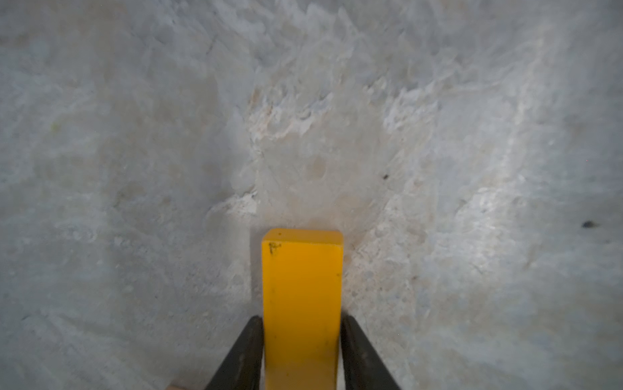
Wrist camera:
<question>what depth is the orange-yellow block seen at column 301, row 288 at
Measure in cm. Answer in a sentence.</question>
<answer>Measured from the camera, the orange-yellow block seen at column 301, row 288 is 7.9 centimeters away.</answer>
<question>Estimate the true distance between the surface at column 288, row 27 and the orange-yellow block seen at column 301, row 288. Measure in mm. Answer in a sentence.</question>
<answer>As the crow flies, the surface at column 288, row 27 to the orange-yellow block seen at column 301, row 288 is 87 millimeters.</answer>
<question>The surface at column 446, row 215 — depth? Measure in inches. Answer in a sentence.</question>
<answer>The z-distance from the camera to the surface at column 446, row 215 is 3.3 inches.</answer>
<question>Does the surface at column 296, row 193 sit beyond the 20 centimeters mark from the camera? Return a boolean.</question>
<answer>false</answer>
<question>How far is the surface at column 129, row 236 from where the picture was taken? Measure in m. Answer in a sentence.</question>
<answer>The surface at column 129, row 236 has a depth from the camera of 0.105 meters.</answer>
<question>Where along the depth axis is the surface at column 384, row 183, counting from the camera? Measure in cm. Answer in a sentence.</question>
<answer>Relative to the camera, the surface at column 384, row 183 sits at a depth of 8.6 centimeters.</answer>
